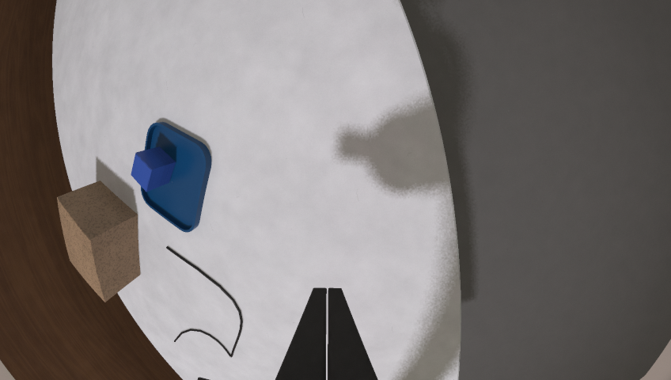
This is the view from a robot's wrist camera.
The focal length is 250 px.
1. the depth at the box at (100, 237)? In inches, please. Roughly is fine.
9 inches
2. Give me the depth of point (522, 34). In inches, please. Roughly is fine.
25 inches
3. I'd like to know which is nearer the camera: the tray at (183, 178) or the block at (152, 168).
the block
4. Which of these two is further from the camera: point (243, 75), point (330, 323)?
point (243, 75)
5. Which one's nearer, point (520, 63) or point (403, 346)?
point (403, 346)
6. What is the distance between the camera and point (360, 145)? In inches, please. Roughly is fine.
8 inches
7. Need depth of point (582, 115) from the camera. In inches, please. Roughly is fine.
26 inches
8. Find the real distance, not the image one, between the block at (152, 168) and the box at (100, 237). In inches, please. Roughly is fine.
6 inches
